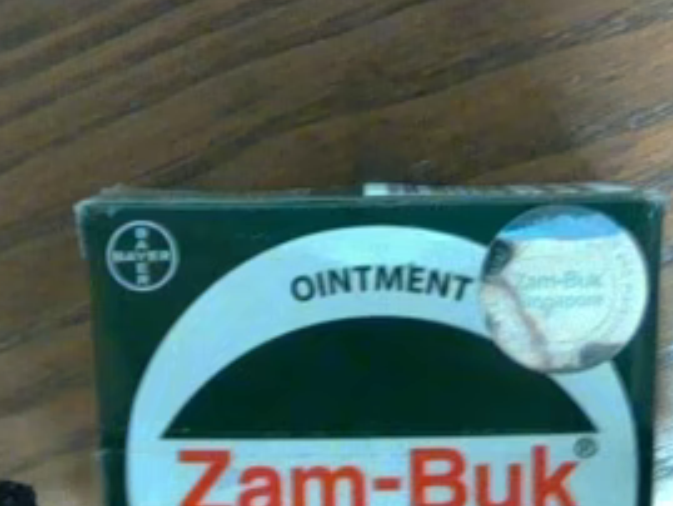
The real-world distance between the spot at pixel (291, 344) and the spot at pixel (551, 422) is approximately 2.9 cm.
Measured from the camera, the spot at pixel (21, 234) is 11.9 cm away.
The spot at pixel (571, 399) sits 8.7 cm from the camera.
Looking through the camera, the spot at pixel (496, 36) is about 10.9 cm away.
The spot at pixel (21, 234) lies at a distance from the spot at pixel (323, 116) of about 4.7 cm.
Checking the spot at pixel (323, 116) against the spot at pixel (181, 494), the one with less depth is the spot at pixel (181, 494).
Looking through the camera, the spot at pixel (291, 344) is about 8.9 cm away.
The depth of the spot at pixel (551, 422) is 8.8 cm.
